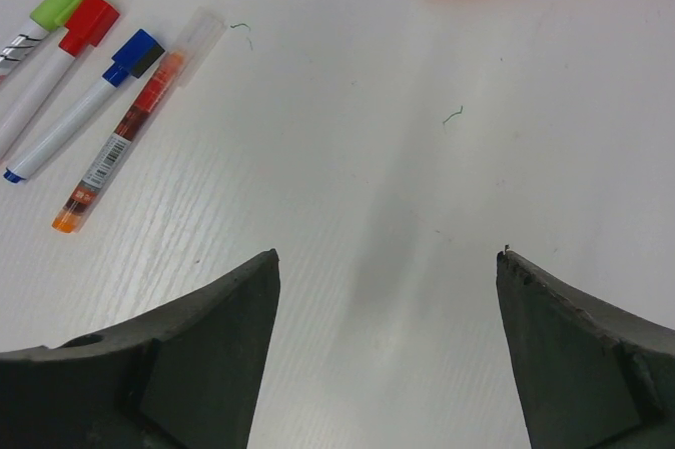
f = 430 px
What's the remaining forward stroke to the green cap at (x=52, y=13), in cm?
Around 14.1 cm forward.

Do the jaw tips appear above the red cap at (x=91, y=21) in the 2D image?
No.

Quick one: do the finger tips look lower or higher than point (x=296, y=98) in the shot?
In the shot, the finger tips appear lower than point (x=296, y=98).

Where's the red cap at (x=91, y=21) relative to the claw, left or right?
From what I can see, left.

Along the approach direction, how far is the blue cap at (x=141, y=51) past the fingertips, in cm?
12.7 cm or so.

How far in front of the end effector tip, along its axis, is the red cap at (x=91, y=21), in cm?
That'd be 13.9 cm.

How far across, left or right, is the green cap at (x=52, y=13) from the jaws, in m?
It comes to 0.176 m left.

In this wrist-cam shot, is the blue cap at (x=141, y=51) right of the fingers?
No

